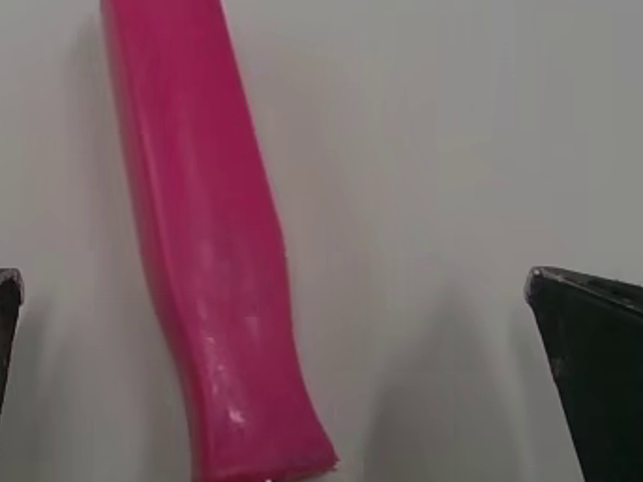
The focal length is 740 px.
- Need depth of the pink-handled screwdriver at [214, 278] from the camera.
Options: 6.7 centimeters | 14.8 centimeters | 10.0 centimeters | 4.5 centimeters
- 10.0 centimeters
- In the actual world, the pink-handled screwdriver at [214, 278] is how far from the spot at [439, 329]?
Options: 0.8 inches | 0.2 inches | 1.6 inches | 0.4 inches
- 1.6 inches
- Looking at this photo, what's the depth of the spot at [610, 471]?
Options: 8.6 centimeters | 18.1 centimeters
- 8.6 centimeters
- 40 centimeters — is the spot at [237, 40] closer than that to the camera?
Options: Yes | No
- Yes
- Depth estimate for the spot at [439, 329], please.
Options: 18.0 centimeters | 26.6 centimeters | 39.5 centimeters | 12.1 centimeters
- 12.1 centimeters
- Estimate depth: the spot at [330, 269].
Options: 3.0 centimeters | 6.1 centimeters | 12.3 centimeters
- 12.3 centimeters
